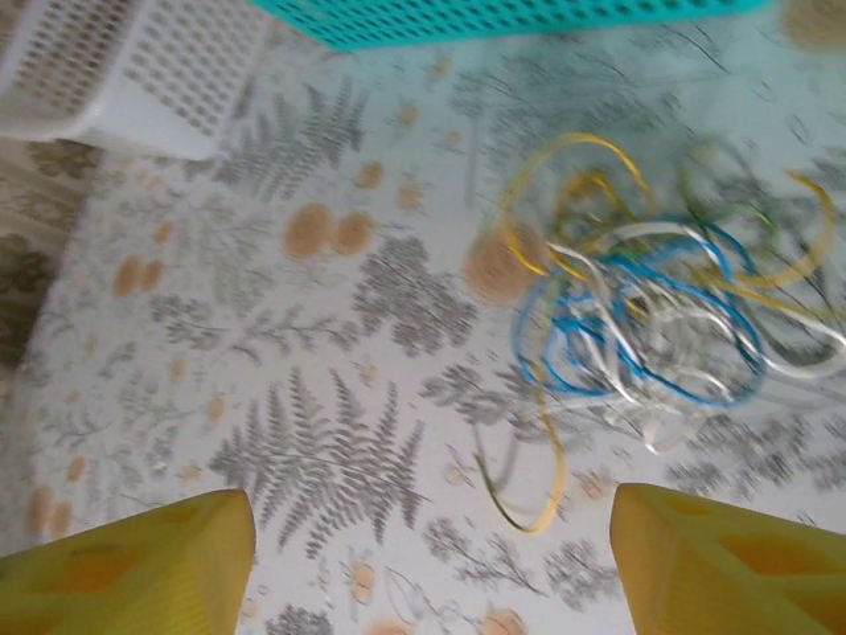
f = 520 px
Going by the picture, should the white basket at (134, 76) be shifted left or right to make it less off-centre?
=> Right
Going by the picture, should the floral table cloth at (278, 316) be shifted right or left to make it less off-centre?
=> Right
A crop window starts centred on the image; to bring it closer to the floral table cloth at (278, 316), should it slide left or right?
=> Left
